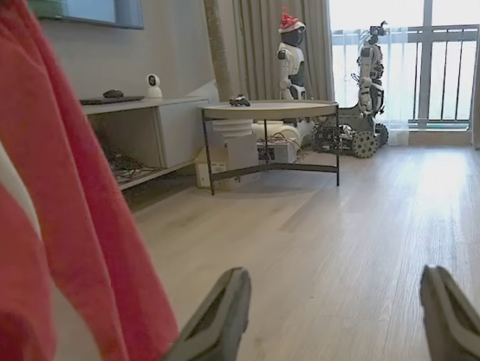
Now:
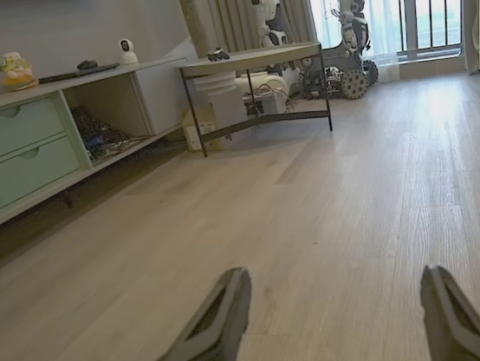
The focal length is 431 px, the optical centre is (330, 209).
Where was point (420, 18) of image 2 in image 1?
[433, 92]
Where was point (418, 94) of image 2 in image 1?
[424, 161]
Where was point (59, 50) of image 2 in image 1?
[88, 76]
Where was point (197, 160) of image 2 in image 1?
[204, 197]
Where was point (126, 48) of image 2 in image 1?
[153, 83]
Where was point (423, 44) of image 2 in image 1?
[433, 115]
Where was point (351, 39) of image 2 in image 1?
[366, 102]
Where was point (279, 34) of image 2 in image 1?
[299, 88]
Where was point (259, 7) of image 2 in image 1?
[284, 62]
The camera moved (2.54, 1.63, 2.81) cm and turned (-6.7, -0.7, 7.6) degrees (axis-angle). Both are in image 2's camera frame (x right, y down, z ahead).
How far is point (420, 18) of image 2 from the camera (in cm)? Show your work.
Same point in image 1: (433, 92)
Lens distortion: small
Corrected for the turn = (433, 92) rotated by (6.7, 0.7, -7.6) degrees = (422, 22)
Parallax in y = 22 − 18 = 4 px, too small to triangulate
Depth by eye ≈ 376.5 cm
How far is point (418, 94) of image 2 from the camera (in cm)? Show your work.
Same point in image 1: (424, 161)
Lens distortion: small
Corrected for the turn = (424, 161) rotated by (6.7, 0.7, -7.6) degrees = (421, 96)
Parallax in x = 421 − 418 = 3 px, too small to triangulate
Depth by eye ≈ 298.8 cm
